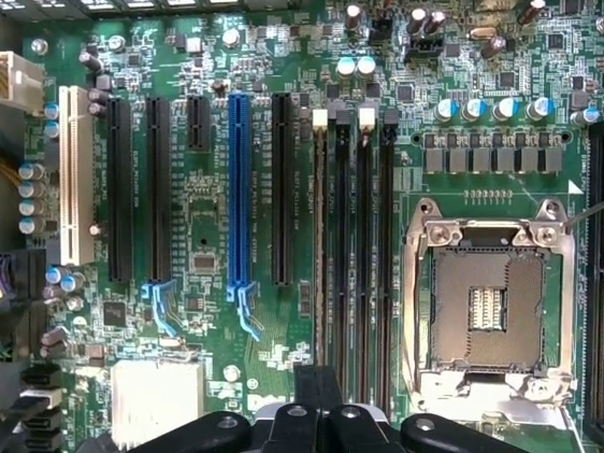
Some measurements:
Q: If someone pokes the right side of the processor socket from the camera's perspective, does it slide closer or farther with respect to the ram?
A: Closer.
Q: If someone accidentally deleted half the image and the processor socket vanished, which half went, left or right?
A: Right.
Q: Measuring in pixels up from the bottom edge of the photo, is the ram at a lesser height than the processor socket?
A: No.
